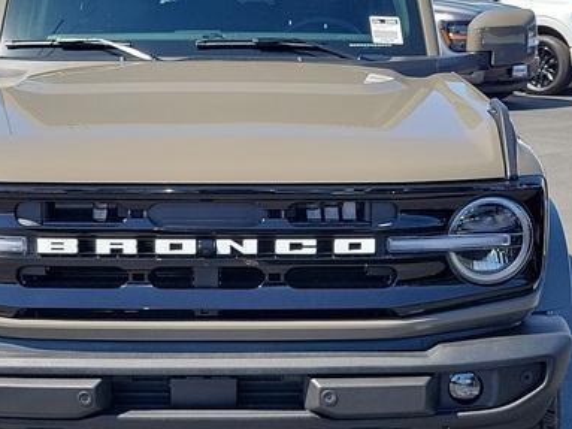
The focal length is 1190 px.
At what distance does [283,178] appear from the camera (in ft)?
10.0

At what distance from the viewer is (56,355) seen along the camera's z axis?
3.01 m

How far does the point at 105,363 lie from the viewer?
2.98 metres

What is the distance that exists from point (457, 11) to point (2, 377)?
12.6 metres

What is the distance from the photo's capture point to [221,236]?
3.06 meters

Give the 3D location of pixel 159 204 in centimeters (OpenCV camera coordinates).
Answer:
(-33, -3, 305)

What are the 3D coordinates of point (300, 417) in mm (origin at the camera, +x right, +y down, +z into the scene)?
(38, 517, 3047)

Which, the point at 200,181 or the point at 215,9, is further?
the point at 215,9

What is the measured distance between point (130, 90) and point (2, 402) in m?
1.19

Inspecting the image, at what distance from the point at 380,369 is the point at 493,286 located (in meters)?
0.40

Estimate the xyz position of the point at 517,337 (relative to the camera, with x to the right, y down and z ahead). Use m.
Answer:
(0.61, 0.32, 3.18)

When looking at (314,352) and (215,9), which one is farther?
(215,9)

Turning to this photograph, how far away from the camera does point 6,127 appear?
3309 millimetres

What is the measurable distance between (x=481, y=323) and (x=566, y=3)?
14.4 meters

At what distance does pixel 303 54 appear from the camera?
4.37 m

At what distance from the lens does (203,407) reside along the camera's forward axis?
305cm

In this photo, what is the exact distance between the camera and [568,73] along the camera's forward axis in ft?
55.3

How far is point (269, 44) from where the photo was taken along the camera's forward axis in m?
4.39

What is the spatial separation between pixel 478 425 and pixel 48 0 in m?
2.45

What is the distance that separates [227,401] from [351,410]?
315mm
